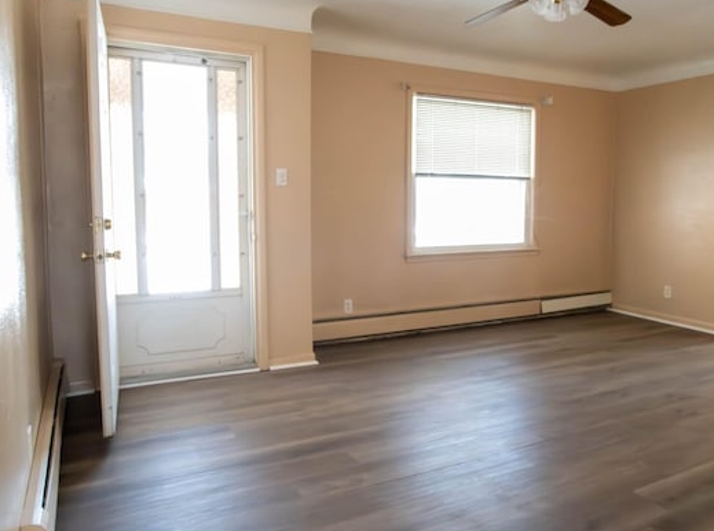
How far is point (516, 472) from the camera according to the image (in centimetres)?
245

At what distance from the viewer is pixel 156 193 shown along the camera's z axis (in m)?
3.54

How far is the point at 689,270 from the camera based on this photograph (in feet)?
17.2

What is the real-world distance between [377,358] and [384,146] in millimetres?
1851

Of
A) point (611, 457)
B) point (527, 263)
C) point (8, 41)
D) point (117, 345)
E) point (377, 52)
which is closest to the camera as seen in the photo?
point (8, 41)

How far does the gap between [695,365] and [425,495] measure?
9.67 feet

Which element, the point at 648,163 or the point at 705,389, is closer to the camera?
the point at 705,389

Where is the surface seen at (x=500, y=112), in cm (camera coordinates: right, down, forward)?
(143, -153, 522)

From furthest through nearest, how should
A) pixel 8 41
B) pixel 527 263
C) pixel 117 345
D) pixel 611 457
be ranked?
pixel 527 263
pixel 117 345
pixel 611 457
pixel 8 41

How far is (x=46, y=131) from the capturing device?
315 cm

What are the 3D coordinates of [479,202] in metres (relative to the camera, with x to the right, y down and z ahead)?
(1.21, -0.62, 5.21)

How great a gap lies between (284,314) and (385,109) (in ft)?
6.70

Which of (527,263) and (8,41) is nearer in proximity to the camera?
(8,41)

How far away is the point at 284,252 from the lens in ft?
12.6

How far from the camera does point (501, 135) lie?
17.2ft

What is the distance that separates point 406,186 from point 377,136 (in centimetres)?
52

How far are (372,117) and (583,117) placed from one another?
261 centimetres

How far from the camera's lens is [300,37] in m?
3.73

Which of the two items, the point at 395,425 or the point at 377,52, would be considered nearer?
the point at 395,425

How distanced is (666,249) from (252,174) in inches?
171

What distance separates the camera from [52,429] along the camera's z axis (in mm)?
2439

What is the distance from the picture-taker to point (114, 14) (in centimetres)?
326

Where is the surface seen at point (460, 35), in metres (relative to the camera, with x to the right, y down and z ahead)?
(0.85, -1.89, 4.27)
